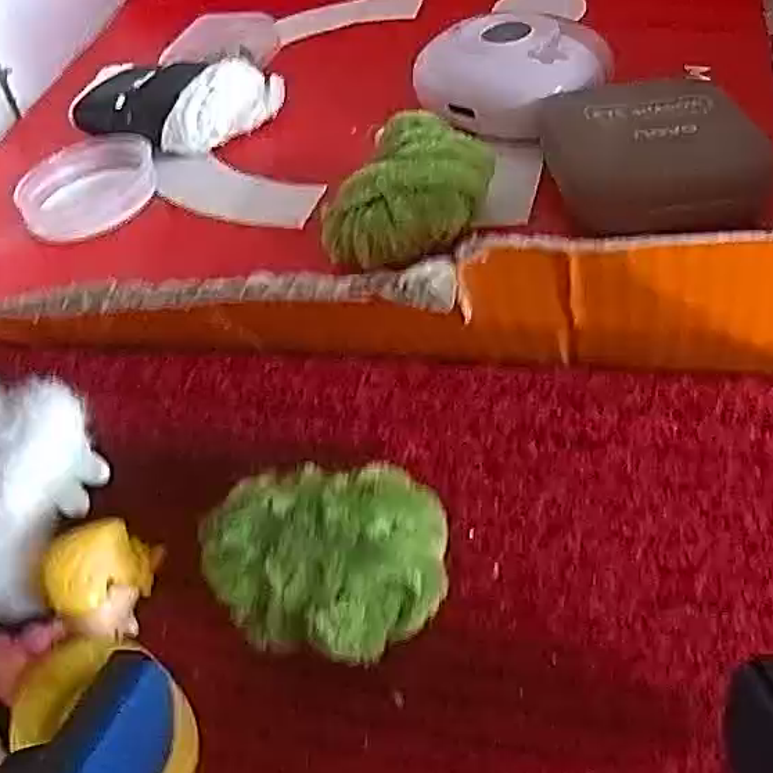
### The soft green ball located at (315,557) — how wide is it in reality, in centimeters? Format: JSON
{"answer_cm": 3.6}

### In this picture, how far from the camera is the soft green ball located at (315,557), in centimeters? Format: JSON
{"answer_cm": 12.2}

